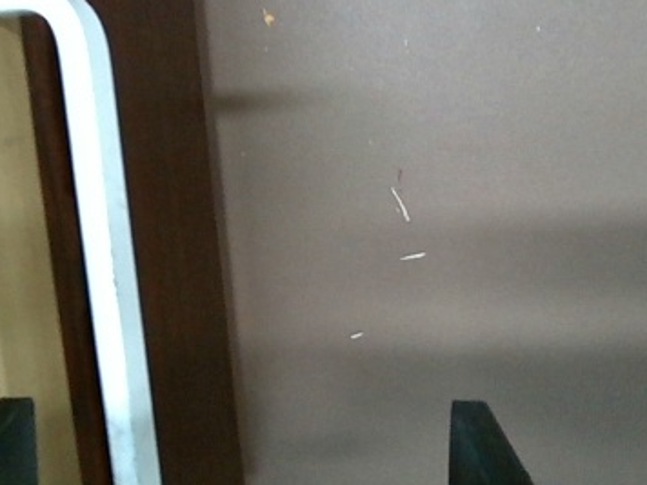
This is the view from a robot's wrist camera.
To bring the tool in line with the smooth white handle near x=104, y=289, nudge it left.
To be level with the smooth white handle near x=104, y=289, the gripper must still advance 16mm.
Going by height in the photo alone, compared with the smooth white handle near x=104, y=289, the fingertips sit lower.
